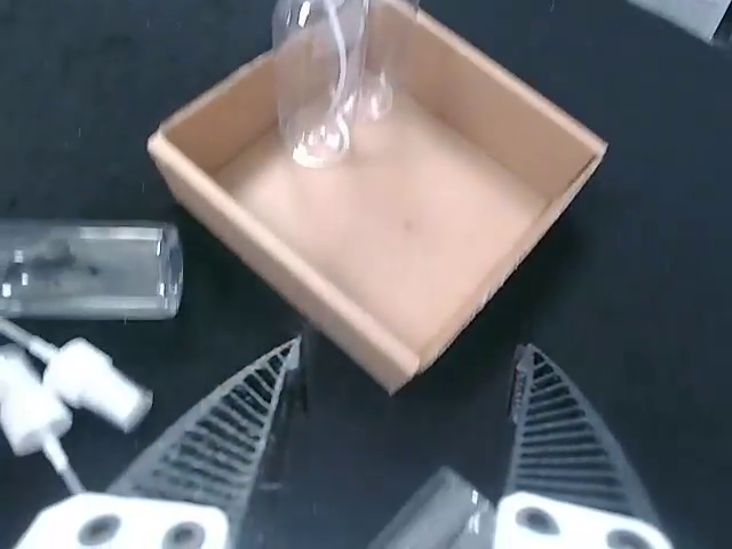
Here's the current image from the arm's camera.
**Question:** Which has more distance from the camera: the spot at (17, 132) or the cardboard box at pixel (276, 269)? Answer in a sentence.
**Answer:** That would be the spot at (17, 132).

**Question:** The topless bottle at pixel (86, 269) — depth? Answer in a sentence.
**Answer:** I'd estimate 9 inches.

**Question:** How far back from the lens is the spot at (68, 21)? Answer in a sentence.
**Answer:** That's 12 inches.

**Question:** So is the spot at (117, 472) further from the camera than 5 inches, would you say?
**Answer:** yep

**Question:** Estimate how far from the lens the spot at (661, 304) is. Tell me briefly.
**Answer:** Maybe 11 inches.

